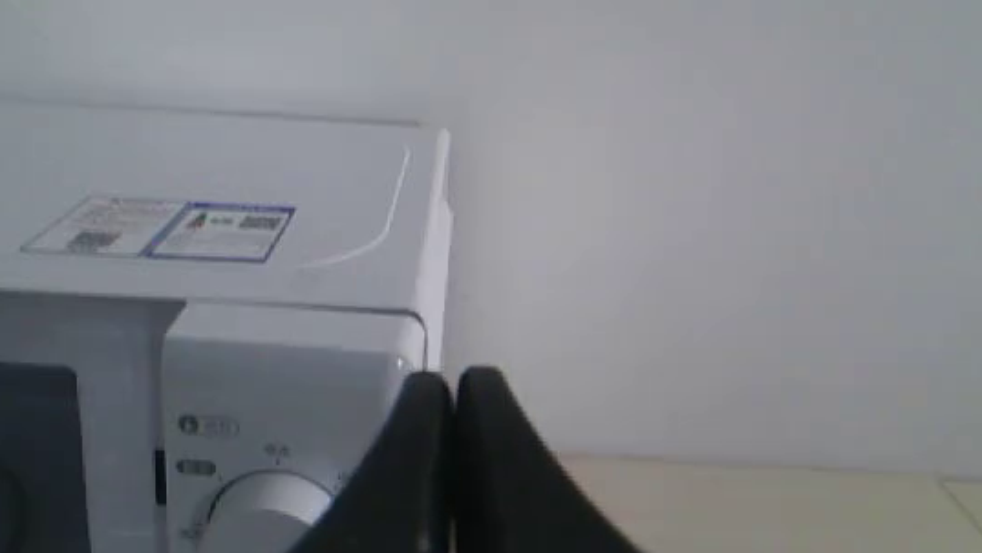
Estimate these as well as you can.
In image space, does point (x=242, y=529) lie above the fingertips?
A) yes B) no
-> B
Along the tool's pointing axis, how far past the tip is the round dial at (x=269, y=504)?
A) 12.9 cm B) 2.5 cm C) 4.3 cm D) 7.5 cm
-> A
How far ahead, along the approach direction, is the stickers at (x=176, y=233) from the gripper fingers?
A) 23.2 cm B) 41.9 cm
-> A
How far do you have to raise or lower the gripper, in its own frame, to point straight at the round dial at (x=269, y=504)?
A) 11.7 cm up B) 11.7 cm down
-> B
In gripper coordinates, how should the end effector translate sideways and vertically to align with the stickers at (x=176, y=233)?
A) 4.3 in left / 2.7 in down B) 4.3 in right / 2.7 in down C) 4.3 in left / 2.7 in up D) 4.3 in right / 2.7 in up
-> A
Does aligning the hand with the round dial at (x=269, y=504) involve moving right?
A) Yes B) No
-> B
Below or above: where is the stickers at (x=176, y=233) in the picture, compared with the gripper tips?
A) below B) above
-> B
